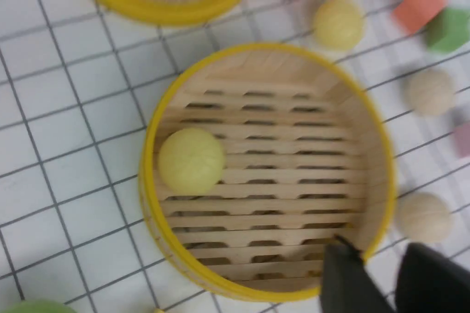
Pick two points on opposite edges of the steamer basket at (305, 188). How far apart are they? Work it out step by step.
Physical span ≈ 20.9 cm
Edges: (253, 44), (278, 301)
Span in the image = √((278 − 253)² + (301 − 44)²) = 258 px
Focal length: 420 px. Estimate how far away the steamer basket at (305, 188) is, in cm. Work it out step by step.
Distance from the camera = focal length × physical span ÷ span in the image = 420 × 20.9 ÷ 258 = 34.0 cm
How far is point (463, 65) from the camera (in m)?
0.495
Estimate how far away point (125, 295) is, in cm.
34.9
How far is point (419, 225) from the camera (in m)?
0.397
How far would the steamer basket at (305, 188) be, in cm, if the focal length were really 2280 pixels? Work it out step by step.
Distance from the camera = focal length × physical span ÷ span in the image = 2280 × 20.9 ÷ 258 = 184.7 cm
